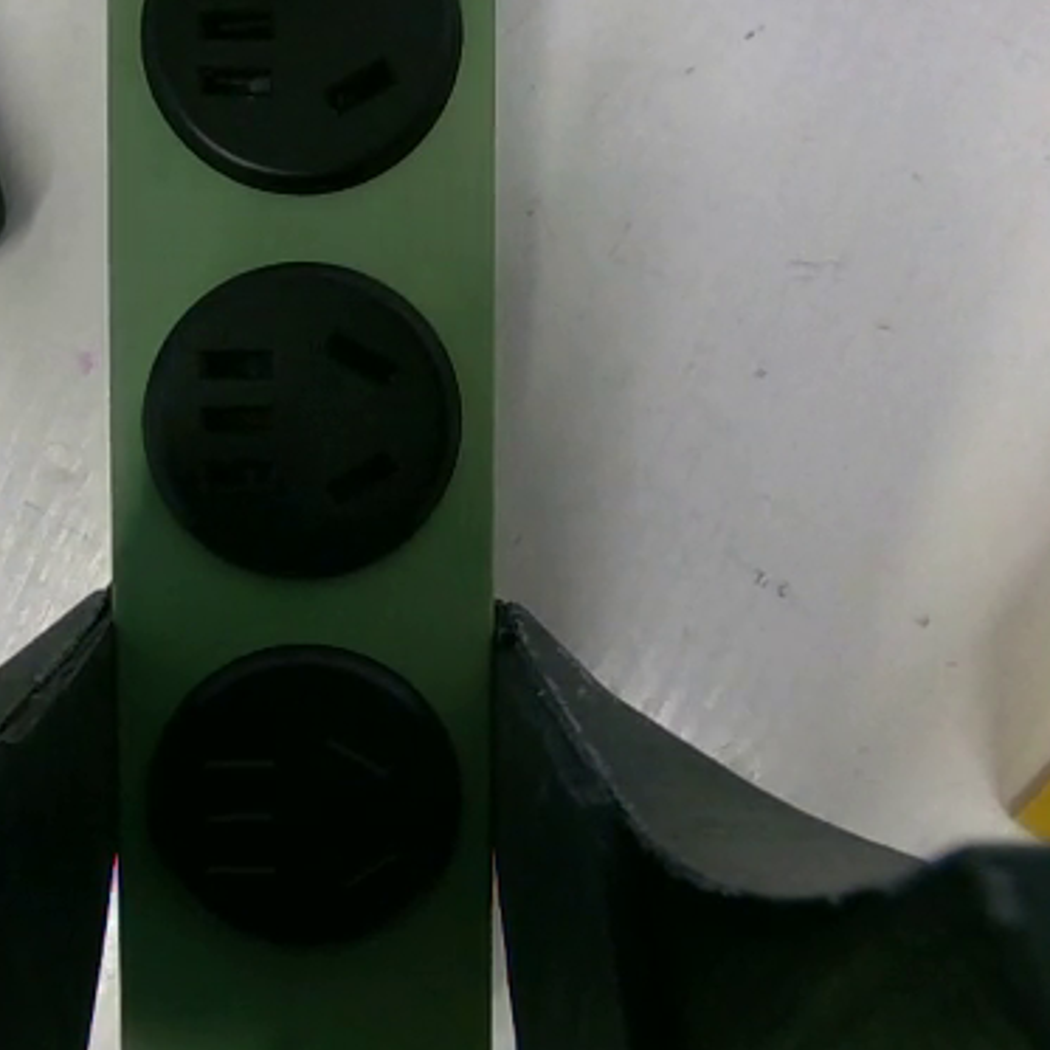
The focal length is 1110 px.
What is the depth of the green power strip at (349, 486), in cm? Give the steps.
True span ~ 4.5 cm
Endpoints: (114, 486), (491, 486)
Span in pixels = 491 - 114 = 377 px
Distance from the camera = focal length * true span / span in pixels = 1110 * 4.5 / 377 = 13.2 cm
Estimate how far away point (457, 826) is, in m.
0.129
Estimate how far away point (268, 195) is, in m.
0.131
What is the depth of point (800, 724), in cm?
15.7
